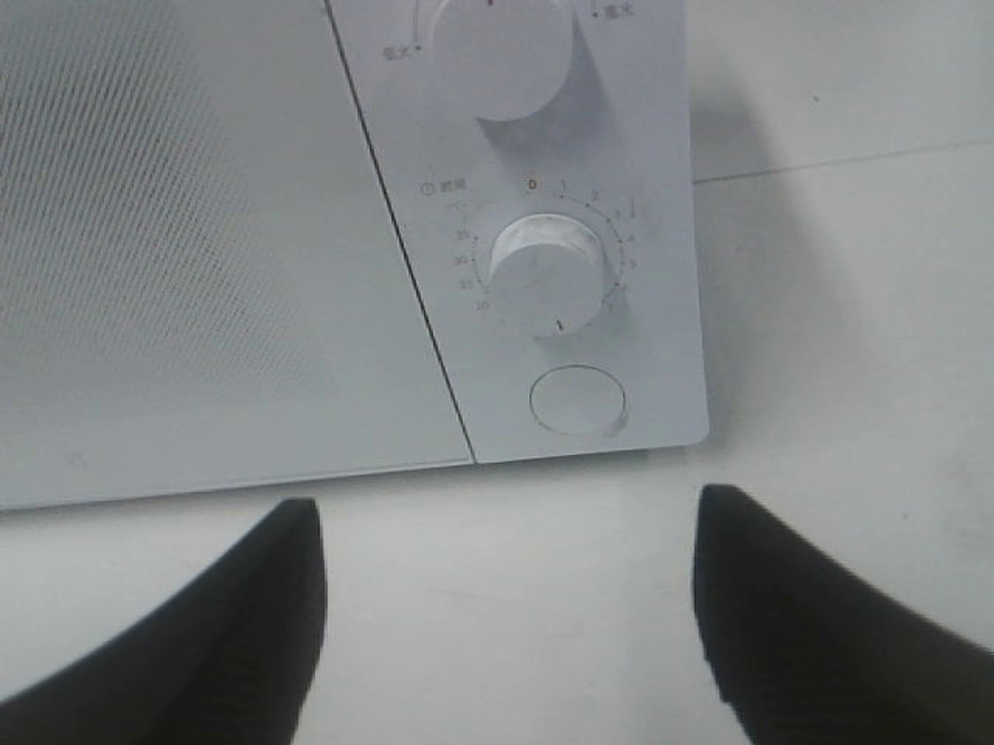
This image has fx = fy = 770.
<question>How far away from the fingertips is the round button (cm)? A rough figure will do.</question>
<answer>Estimated at 17 centimeters.</answer>
